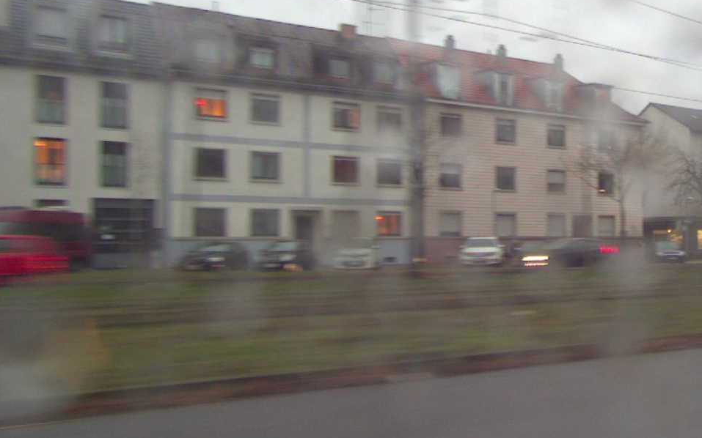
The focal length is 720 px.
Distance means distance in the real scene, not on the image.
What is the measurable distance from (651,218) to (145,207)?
5041cm

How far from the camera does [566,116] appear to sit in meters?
48.9

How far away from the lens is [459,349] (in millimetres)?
7544

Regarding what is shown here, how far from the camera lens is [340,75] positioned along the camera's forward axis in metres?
42.9

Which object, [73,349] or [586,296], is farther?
[586,296]

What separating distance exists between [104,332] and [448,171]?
4118 centimetres

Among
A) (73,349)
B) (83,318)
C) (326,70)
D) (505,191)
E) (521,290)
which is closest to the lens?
(73,349)

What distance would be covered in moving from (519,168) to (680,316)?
127 feet

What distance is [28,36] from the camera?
3730 centimetres

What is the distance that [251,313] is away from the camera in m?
10.6

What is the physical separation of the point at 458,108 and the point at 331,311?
120 feet

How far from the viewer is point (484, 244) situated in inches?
1315

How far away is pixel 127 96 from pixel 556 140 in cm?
2688

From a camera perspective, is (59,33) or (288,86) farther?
(288,86)

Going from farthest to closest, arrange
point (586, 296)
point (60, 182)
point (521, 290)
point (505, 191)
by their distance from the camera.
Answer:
1. point (505, 191)
2. point (60, 182)
3. point (521, 290)
4. point (586, 296)

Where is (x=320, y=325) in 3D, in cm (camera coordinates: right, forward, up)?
(-33, 909, -126)

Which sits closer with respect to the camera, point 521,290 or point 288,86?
point 521,290

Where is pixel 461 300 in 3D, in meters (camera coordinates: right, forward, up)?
(1.96, 12.63, -1.39)

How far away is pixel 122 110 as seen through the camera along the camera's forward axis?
3859cm

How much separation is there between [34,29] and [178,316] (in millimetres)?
31121

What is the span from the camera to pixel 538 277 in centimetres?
1865

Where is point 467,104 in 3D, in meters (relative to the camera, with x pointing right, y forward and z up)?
(7.54, 45.85, 7.07)

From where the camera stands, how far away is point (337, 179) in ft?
139
